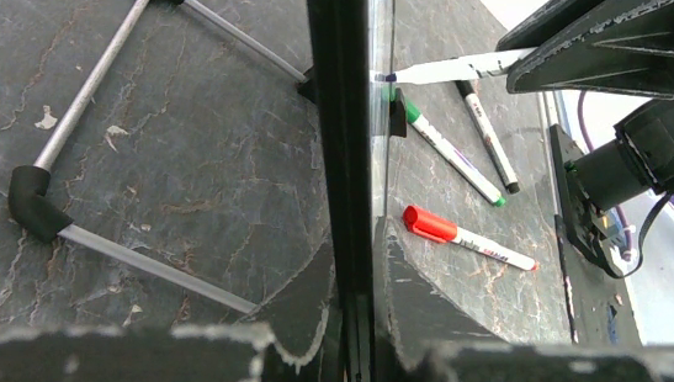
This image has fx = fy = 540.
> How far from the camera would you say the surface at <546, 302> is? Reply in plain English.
Roughly 39.6 centimetres.
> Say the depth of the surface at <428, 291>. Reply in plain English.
About 9.5 centimetres from the camera.
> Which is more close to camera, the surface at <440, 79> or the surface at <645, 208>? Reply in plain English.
The surface at <440, 79> is closer.
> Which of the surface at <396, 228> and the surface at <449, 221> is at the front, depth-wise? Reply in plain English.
The surface at <396, 228> is closer.
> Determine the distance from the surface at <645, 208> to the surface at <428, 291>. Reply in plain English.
Around 70.2 centimetres.
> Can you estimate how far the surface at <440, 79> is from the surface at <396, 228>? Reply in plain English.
My estimate is 10.8 centimetres.
